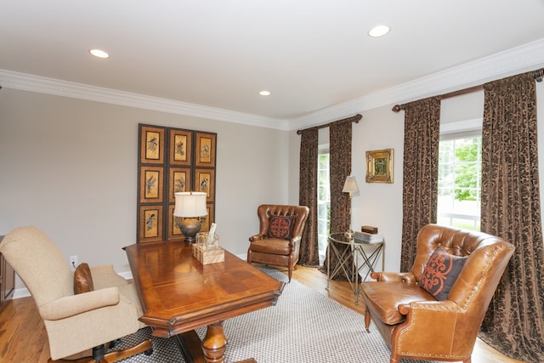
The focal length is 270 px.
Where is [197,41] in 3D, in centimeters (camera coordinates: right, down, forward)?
(-63, -119, 229)

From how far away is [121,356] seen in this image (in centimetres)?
201

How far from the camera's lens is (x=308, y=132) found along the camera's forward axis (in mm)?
4672

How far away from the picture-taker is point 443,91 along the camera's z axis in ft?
9.64

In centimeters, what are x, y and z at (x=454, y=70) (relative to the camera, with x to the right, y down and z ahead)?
(188, -115, 277)

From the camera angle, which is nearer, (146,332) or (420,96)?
(146,332)

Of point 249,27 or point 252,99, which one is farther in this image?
point 252,99

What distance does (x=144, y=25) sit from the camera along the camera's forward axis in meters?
2.07

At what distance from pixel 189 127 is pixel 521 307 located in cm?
437

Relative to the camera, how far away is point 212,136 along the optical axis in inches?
174

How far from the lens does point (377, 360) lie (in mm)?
2078

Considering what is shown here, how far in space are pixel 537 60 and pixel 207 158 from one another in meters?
3.98

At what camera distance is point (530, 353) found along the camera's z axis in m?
2.12

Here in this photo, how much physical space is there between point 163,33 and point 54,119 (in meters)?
2.20

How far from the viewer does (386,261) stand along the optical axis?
11.4ft

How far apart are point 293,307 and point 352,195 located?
1.77 metres

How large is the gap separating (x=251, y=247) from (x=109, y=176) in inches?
86.8

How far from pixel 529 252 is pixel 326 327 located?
1.82 m

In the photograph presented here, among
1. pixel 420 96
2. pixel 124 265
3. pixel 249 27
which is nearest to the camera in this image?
pixel 249 27

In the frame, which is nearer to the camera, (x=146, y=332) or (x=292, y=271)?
(x=146, y=332)

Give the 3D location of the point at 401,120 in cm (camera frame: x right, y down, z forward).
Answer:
(160, -76, 332)

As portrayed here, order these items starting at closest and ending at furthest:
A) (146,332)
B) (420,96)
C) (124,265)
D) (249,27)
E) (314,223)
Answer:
(249,27)
(146,332)
(420,96)
(124,265)
(314,223)

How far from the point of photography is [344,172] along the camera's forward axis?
3.97 m
